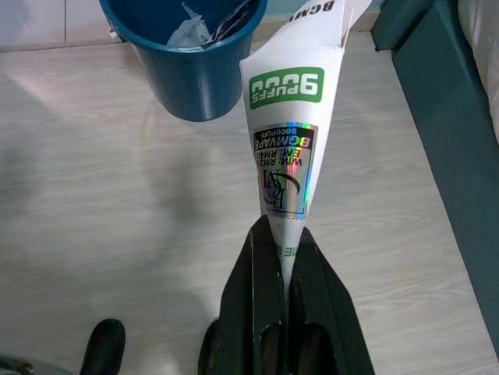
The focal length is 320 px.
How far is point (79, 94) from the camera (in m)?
0.814
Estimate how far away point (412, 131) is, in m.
0.843
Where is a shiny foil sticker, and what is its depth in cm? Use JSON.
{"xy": [283, 146], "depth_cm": 7.1}
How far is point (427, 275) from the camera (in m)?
0.715
